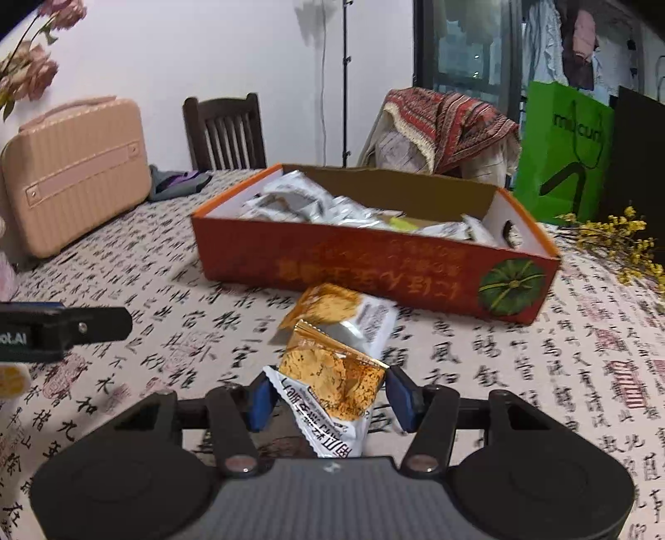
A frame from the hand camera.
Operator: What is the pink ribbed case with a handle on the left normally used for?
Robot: It is normally used for carrying and storing belongings, especially when travelling.
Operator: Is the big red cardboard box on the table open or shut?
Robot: It is open.
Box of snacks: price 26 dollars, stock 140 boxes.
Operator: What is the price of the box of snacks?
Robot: 26 dollars
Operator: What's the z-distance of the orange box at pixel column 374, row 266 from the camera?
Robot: 24.4 cm
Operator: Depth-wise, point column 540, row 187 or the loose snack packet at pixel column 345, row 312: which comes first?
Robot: The loose snack packet at pixel column 345, row 312
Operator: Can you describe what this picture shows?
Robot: A black gripper holds a wrapped snack over a table covered with a cloth printed with writing, with an open red box of packets, a pink case and a green bag behind it.
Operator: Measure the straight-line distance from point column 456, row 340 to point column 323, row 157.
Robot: 177.7 cm
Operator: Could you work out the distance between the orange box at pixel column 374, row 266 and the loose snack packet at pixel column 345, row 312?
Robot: 4.9 cm
